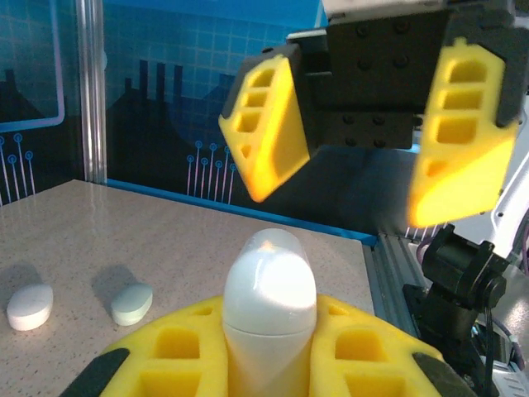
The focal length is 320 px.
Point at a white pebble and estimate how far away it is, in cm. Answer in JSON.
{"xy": [30, 306], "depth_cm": 36.0}
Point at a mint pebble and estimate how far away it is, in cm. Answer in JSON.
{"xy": [132, 303], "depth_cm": 38.9}
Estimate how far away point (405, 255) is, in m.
0.657
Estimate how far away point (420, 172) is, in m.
0.098
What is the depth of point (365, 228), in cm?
75.3
